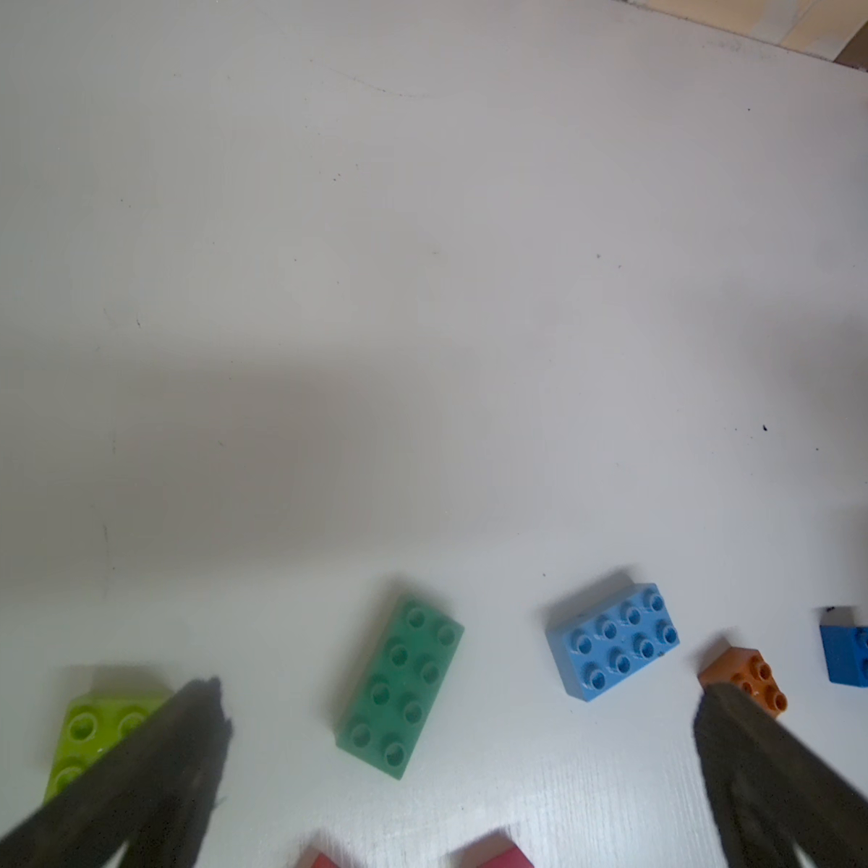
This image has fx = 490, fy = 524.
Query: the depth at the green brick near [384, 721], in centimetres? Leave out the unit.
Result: 20.5
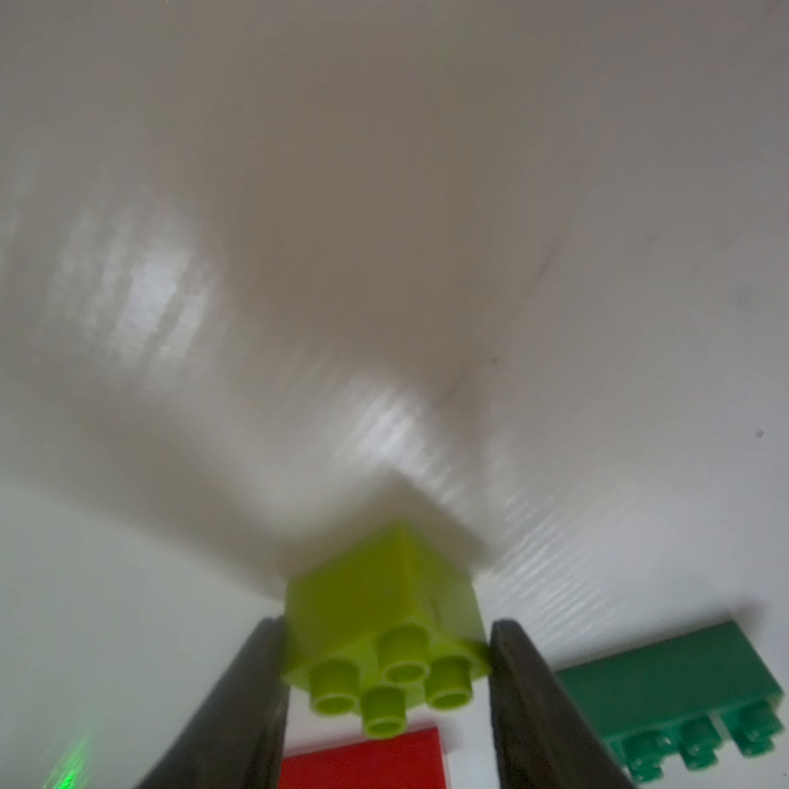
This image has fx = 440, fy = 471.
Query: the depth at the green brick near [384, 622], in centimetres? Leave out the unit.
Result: 7.8
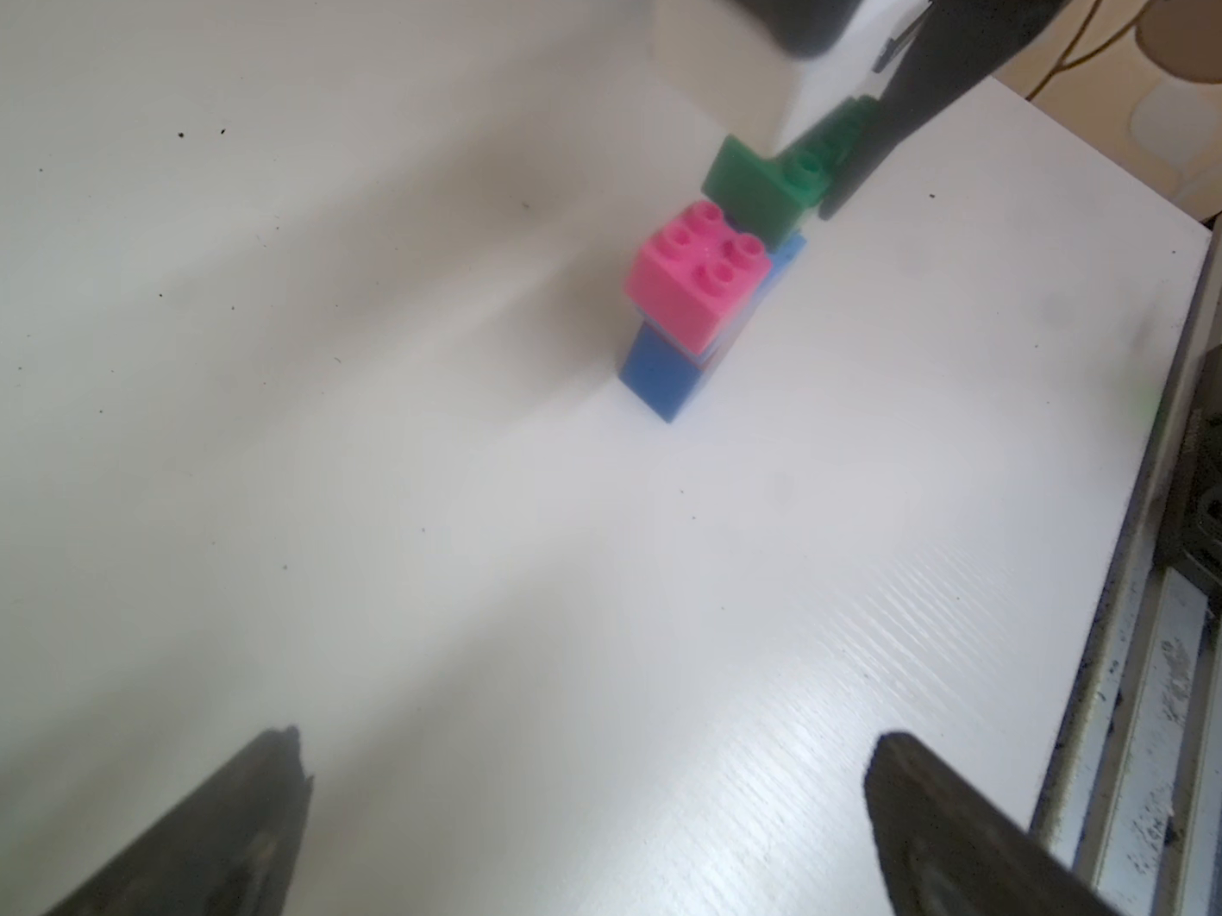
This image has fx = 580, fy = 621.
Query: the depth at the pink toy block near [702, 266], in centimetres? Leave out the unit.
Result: 16.9
